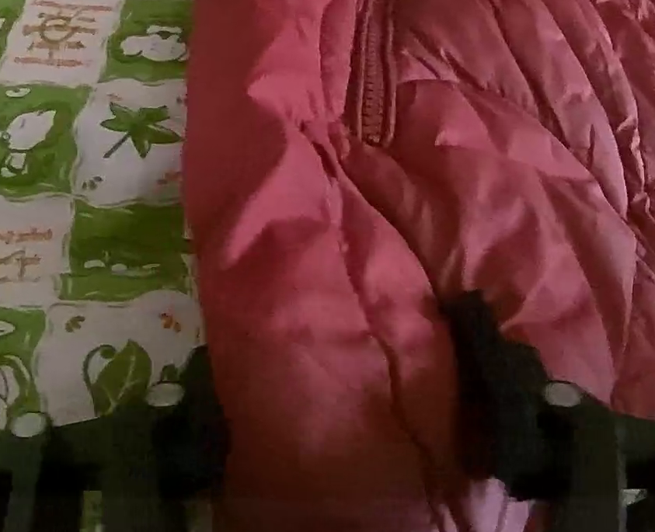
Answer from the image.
the point at (603, 418) z distance from camera = 6.9 centimeters
estimated depth of the point at (272, 397) = 9.1 centimeters
lens-to-point at (273, 161) distance = 10.6 centimeters
